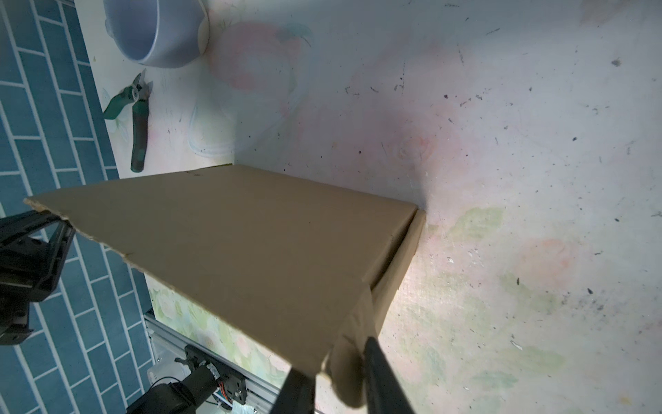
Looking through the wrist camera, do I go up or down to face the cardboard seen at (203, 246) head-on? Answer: up
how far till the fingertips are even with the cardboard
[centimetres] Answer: 4.2 centimetres
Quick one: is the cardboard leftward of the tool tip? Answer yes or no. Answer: yes
